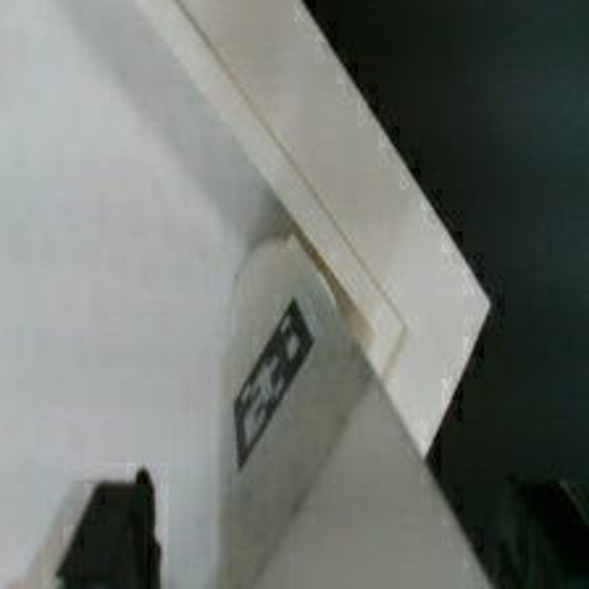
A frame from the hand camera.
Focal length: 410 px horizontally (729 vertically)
depth of the surface at (x=232, y=140)
[centimetres] Answer in a sentence. Judging by eye, the surface at (x=232, y=140) is 13.4 cm from the camera.
Farther one, the surface at (x=69, y=93) or the surface at (x=506, y=185)? Answer in a sentence. When the surface at (x=69, y=93) and the surface at (x=506, y=185) are compared by camera distance, the farther is the surface at (x=506, y=185).
Could you estimate how far the surface at (x=550, y=490) is from the camera in centimetres? Answer in a sentence. The surface at (x=550, y=490) appears at a camera distance of 7.7 cm.
